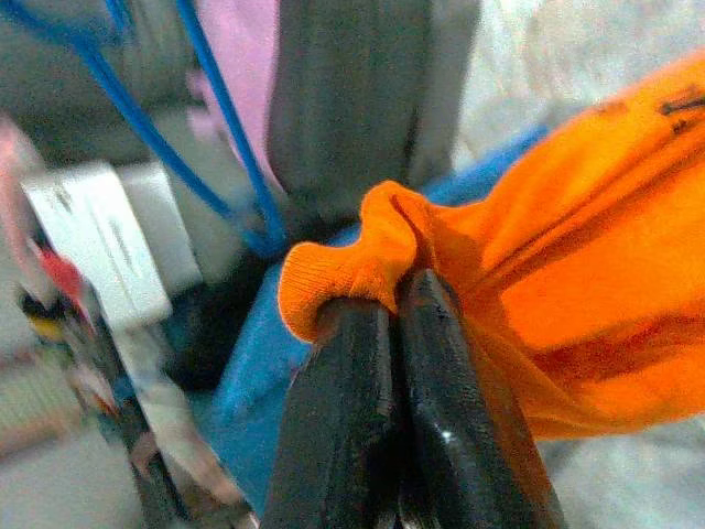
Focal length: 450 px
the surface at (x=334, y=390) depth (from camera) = 0.06 m
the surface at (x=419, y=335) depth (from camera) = 0.07 m
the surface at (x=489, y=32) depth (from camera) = 0.86 m
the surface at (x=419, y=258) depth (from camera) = 0.10 m
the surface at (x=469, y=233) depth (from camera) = 0.11 m
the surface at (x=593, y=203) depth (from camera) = 0.11 m
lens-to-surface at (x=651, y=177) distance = 0.11 m
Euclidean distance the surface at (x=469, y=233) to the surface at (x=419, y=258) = 0.02 m
